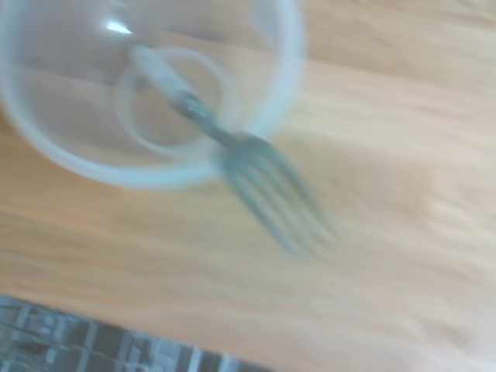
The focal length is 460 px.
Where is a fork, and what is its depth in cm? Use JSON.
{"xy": [259, 173], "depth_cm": 33.8}
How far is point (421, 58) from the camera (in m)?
0.344
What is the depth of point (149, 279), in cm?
33.6
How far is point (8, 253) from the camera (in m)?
0.336
